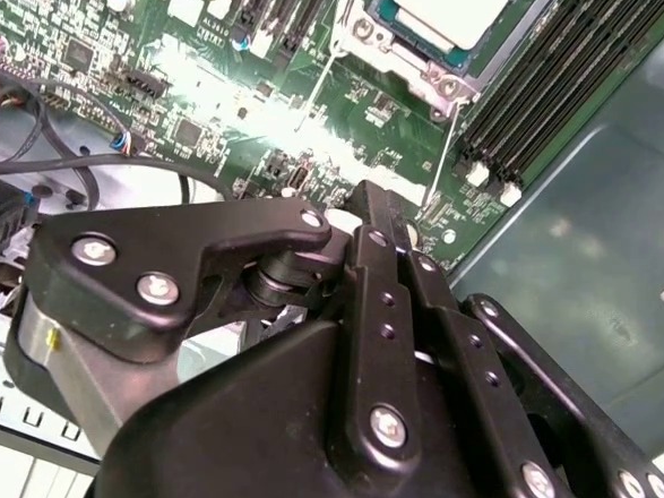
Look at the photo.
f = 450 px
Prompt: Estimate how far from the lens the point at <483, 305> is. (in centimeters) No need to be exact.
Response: 13

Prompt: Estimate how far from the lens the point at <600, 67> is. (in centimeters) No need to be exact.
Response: 20

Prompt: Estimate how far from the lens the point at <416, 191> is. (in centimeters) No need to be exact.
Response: 24

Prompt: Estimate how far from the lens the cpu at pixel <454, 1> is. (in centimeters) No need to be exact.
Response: 18

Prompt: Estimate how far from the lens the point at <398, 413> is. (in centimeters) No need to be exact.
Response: 7

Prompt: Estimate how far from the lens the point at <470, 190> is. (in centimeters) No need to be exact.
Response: 24

